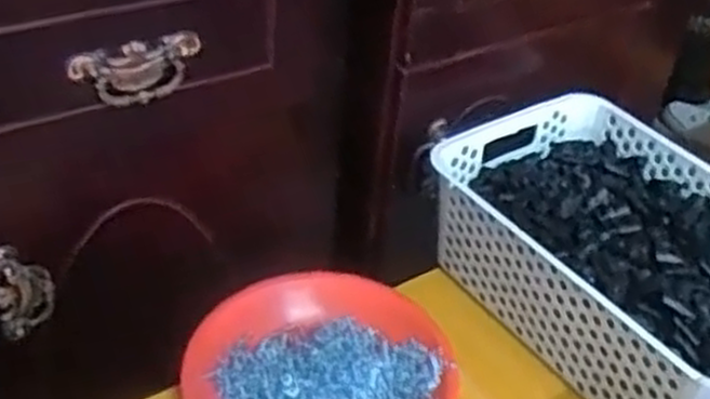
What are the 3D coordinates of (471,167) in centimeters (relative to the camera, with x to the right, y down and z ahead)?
(10.0, -2.8, 73.8)

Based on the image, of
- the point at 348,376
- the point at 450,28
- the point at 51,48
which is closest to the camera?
the point at 51,48

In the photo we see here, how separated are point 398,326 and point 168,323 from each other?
7.37 inches

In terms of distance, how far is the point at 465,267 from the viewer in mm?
716

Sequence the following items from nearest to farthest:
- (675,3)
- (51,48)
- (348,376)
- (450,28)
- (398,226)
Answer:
1. (51,48)
2. (348,376)
3. (450,28)
4. (398,226)
5. (675,3)

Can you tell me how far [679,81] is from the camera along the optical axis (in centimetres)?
180.7

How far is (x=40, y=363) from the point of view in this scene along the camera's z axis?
0.70m

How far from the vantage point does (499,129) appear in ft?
2.45

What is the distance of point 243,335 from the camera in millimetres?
673

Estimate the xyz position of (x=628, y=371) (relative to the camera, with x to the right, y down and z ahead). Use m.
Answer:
(0.190, 0.119, 0.594)

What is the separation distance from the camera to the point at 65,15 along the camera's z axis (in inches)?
21.53

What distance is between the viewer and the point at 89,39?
0.56m

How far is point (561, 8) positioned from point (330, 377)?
383mm

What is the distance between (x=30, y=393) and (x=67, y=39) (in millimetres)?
304

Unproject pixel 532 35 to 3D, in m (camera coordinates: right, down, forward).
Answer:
(0.159, -0.147, 0.766)

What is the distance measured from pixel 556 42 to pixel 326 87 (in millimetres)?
227

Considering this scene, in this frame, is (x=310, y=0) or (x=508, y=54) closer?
(x=310, y=0)

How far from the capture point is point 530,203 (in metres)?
0.69

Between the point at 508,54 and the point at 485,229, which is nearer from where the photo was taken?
the point at 485,229

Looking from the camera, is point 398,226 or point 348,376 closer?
point 348,376

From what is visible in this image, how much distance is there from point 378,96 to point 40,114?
0.863 feet

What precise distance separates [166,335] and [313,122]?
21.2 centimetres

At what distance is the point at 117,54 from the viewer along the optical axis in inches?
22.63
